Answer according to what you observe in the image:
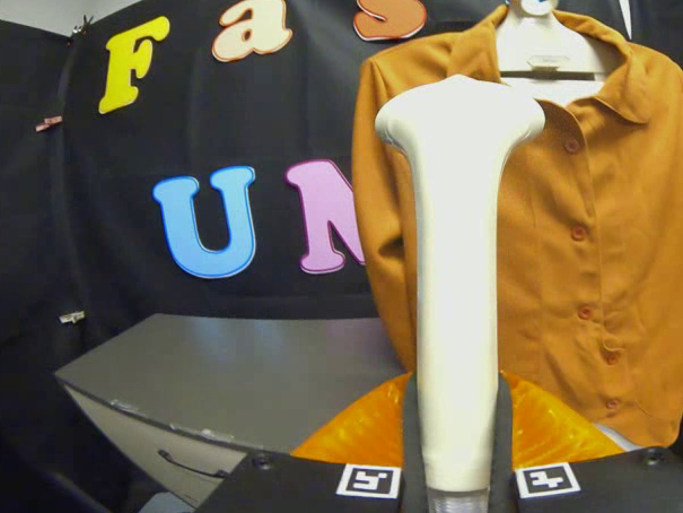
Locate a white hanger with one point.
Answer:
(544, 43)

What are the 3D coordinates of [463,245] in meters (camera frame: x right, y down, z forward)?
(0.043, -0.004, 0.125)

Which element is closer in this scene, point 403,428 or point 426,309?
point 403,428

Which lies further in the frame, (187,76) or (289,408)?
(187,76)

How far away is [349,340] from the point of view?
50.2 centimetres

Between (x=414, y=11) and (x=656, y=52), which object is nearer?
(x=656, y=52)

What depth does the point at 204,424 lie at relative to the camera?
1.154ft

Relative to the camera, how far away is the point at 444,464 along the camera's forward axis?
102mm

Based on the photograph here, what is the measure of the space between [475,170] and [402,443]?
0.11m

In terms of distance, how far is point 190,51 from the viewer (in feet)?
2.77

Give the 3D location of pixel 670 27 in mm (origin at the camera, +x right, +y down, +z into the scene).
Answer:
(837, -725, 507)

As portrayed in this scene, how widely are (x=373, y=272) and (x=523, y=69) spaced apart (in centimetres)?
28.8

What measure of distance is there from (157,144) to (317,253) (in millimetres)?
579

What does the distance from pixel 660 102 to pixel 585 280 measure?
25.2 cm

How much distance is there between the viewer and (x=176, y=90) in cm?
87.1

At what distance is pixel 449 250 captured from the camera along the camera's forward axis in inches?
4.97

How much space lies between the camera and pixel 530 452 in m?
0.08

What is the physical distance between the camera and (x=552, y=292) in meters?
0.33
